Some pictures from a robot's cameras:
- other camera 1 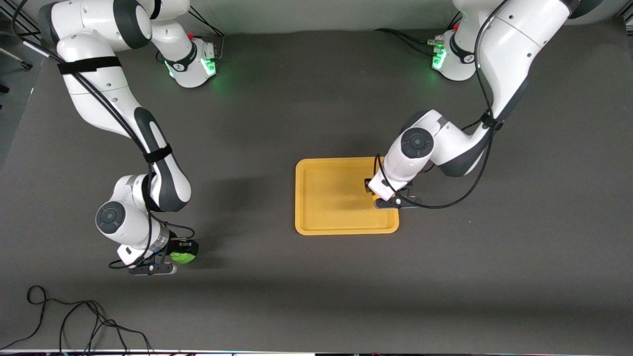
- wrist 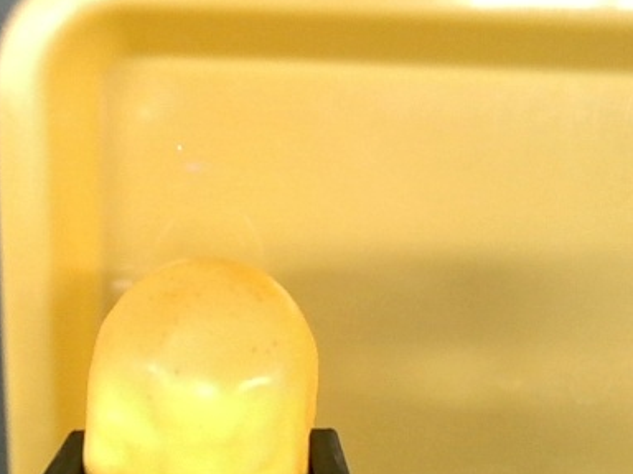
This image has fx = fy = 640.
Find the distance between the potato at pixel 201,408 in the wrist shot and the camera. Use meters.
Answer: 0.122 m.
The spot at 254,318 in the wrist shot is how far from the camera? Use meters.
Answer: 0.133 m.
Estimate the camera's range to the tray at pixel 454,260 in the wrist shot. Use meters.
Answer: 0.228 m.
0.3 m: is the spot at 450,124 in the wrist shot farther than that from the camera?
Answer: No.
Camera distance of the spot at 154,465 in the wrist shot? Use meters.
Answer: 0.123 m.
